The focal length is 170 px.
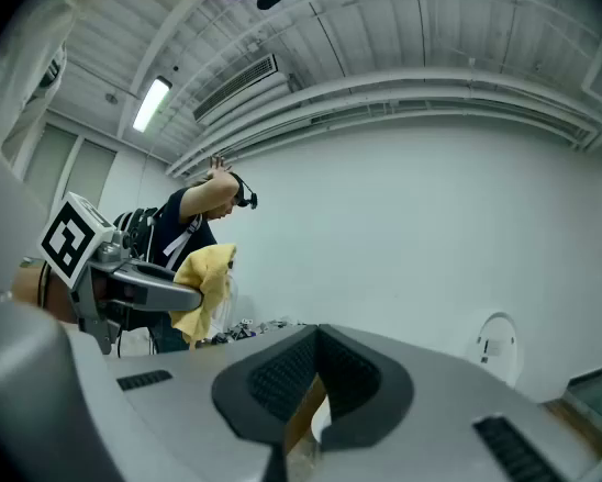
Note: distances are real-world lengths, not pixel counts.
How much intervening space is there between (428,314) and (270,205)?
1.610 metres

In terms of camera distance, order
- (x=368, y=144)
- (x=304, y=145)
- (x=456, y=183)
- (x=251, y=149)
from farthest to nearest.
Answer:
1. (x=251, y=149)
2. (x=304, y=145)
3. (x=368, y=144)
4. (x=456, y=183)

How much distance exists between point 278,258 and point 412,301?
1.107 meters

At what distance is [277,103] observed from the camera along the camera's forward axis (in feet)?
4.003

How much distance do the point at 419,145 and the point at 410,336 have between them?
1.410 meters

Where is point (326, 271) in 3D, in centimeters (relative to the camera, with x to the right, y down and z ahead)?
(19.3, 23.2, 122.4)

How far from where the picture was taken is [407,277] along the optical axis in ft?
3.064

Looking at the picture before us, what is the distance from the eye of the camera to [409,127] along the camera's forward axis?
1.076 m

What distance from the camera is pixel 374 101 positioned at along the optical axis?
3.491ft

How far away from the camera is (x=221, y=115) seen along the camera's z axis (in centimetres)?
154.0

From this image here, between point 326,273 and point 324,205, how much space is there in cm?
55.3

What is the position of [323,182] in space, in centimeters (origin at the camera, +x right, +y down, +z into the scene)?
(19.1, -50.8, 139.4)

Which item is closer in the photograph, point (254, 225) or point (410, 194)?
point (410, 194)

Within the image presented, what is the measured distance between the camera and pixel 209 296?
0.195m

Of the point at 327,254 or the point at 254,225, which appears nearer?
the point at 327,254

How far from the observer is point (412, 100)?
96.0 cm

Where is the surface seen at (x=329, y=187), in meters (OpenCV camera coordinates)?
(0.233, -0.458, 1.358)

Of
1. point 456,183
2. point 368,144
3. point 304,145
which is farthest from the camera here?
point 304,145

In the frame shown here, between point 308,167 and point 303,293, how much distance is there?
45.24 inches

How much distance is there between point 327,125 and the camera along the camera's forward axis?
54.61 inches

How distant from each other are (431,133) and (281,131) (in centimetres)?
146.5

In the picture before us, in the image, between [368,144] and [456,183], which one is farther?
[368,144]

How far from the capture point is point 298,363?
76 mm
